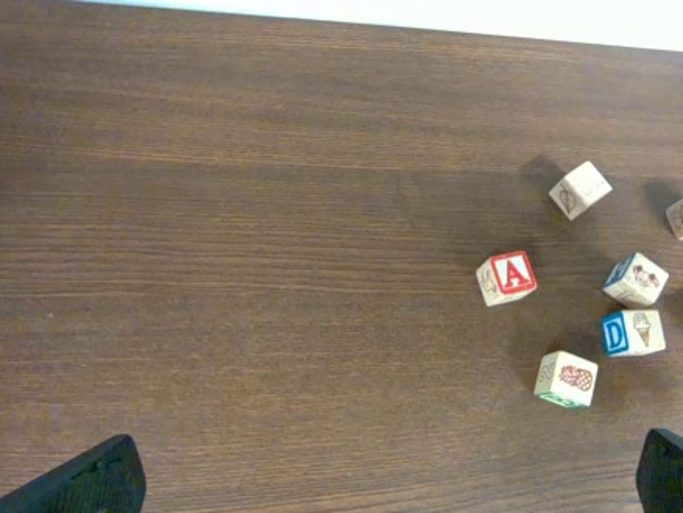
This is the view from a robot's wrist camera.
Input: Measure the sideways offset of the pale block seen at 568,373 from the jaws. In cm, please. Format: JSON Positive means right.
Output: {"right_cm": 12.2}
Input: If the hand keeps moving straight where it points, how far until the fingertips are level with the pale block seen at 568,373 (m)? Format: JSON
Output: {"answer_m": 0.219}
